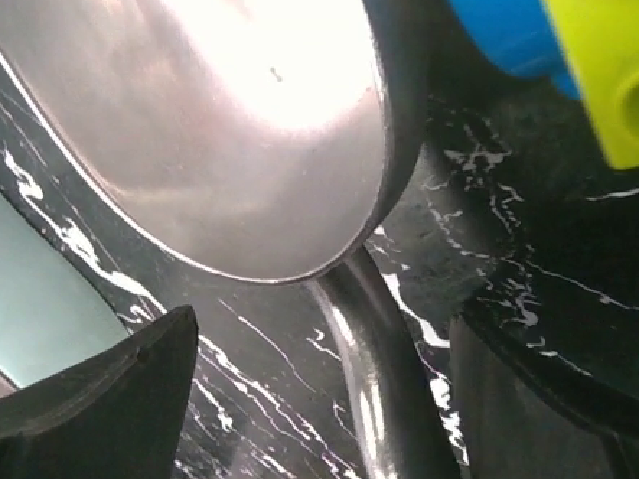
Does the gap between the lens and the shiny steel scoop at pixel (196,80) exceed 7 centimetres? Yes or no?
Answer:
Yes.
